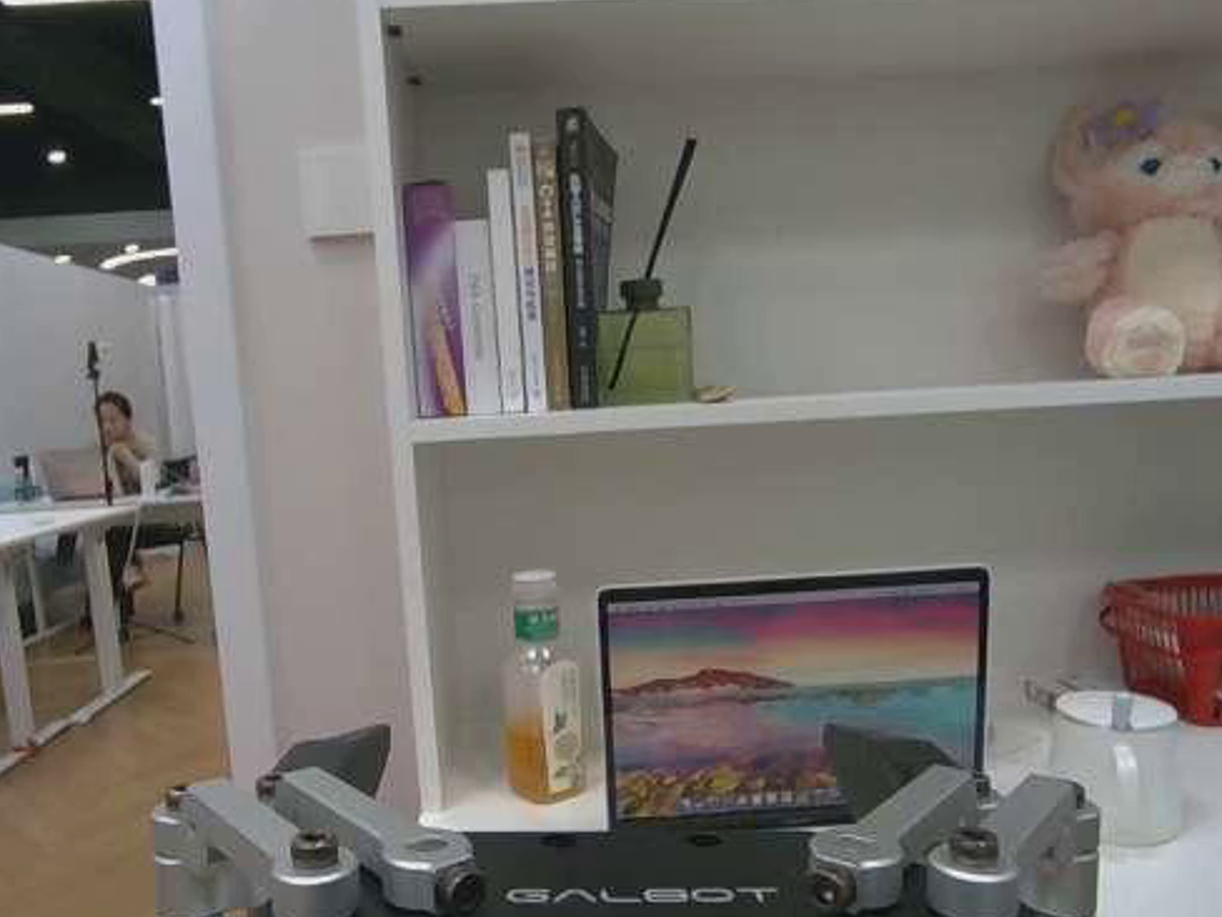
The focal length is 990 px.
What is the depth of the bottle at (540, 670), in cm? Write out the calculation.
True span ≈ 20.4 cm
Edges: (537, 571), (546, 802)
Span in the image = √((546 - 537)² + (802 - 571)²) = 231 px
Distance from the camera = focal length × true span / span in the image = 990 × 20.4 / 231 = 87.4 cm
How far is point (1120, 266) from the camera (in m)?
0.947
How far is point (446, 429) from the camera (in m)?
0.816
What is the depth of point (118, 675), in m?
3.712
